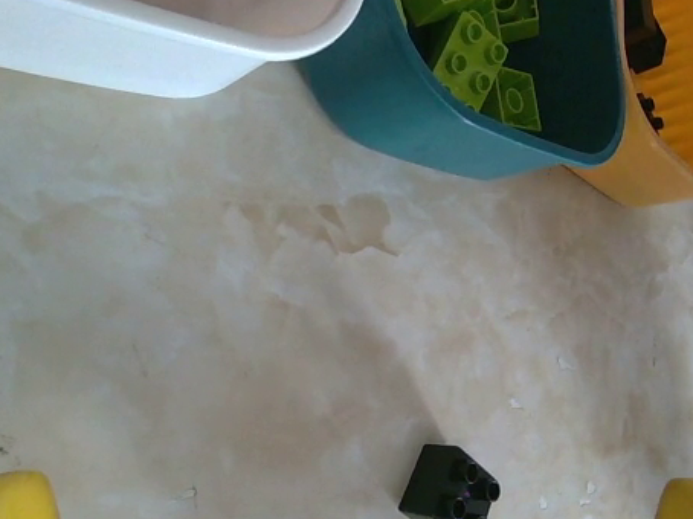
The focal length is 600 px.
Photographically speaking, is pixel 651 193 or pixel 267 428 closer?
pixel 267 428

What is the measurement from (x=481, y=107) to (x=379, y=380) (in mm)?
149

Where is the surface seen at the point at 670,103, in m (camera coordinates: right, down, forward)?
(0.239, -0.115, 0.443)

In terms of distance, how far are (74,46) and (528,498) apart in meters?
0.28

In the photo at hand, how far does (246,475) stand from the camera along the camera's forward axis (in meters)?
0.21

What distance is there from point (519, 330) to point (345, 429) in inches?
5.06

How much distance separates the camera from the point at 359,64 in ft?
0.72

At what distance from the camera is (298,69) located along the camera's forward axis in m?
0.26

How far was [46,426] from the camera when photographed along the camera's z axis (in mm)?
170

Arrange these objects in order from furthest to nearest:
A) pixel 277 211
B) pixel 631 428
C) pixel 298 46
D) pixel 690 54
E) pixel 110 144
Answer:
pixel 690 54, pixel 631 428, pixel 277 211, pixel 110 144, pixel 298 46

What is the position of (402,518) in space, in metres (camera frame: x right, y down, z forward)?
(0.023, 0.108, 0.245)

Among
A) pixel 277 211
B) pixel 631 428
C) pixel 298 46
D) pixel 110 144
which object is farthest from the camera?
pixel 631 428

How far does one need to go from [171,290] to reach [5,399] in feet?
0.19

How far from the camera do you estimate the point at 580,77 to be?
0.31m

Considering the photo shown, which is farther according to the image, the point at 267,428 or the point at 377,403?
the point at 377,403

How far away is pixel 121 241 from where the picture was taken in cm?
19.5

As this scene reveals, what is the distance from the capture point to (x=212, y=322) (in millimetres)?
209

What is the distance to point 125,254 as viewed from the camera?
0.20m

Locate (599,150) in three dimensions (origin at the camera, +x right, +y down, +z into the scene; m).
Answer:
(0.116, -0.050, 0.276)

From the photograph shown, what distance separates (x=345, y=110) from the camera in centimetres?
24.2

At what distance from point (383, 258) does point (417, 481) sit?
3.79 inches

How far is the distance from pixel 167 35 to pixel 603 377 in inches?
12.67

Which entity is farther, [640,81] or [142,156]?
[640,81]
